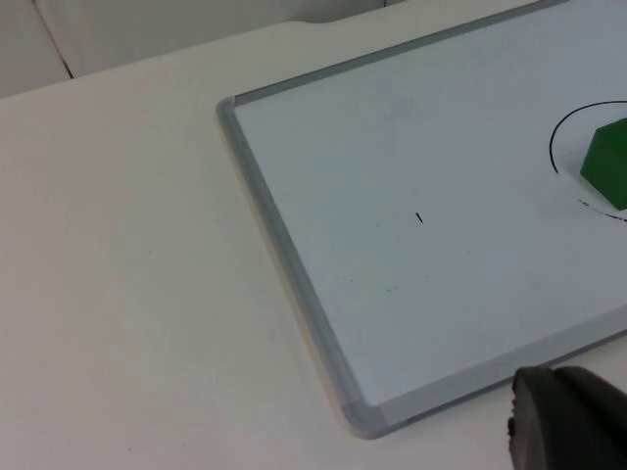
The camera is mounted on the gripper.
**Please report the distance between the lens and the spot at 557,74. Measure in millimetres. Reply in plain English.**
609 millimetres or so.

**distance camera the spot at 81,287
Measure in millimetres. Reply in plain English.**
The spot at 81,287 sits about 500 millimetres away.

**How far is the spot at 76,95 away from the spot at 308,284? Measure in millimetres. Reply in plain English.**
About 390 millimetres apart.

**Check whether the distance from the camera to the spot at 76,95 exceeds 1000 millimetres.**
no

**Estimate the distance from the camera to the spot at 308,446. Measure in millimetres. Reply in plain English.**
Its depth is about 394 millimetres.

